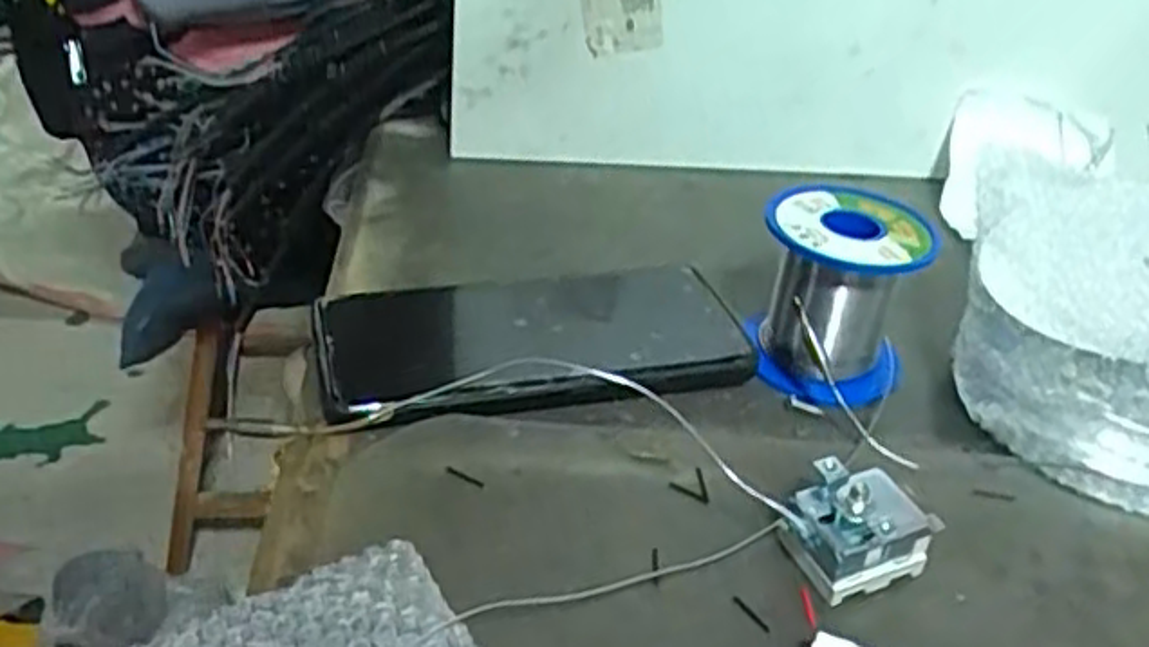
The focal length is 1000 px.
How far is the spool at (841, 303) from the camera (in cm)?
40.1
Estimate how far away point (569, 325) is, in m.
0.39
